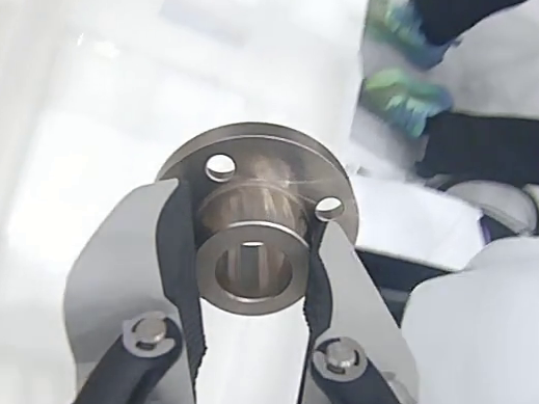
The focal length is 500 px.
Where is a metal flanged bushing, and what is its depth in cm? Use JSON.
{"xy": [262, 184], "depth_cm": 12.5}
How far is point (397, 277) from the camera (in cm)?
84.7
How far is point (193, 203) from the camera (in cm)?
12.6
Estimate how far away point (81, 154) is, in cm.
34.6
